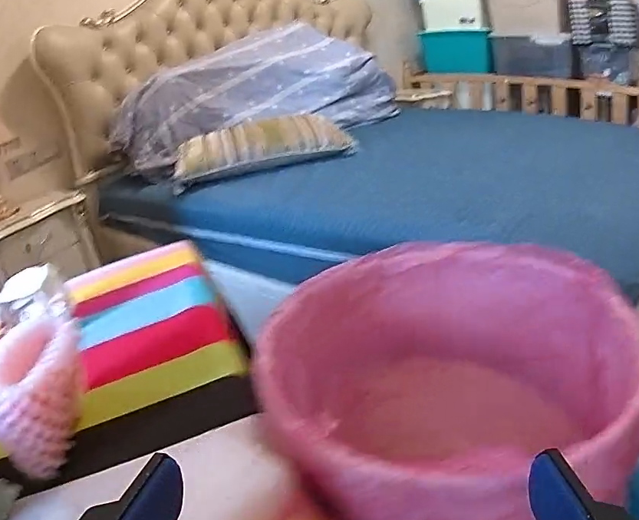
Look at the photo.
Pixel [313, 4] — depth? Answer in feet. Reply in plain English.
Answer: Somewhere near 8.4 ft.
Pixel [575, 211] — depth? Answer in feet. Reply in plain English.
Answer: Somewhere near 2.7 ft.
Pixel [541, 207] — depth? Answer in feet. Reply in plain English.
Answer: Somewhere near 2.8 ft.
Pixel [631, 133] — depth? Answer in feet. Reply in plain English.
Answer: Somewhere near 5.1 ft.
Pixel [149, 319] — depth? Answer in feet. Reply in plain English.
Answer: Somewhere near 1.3 ft.
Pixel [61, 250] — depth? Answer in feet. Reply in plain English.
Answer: Somewhere near 5.3 ft.
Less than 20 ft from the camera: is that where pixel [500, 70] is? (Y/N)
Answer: Y
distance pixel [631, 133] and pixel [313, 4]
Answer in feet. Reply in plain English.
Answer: Somewhere around 6.2 ft.
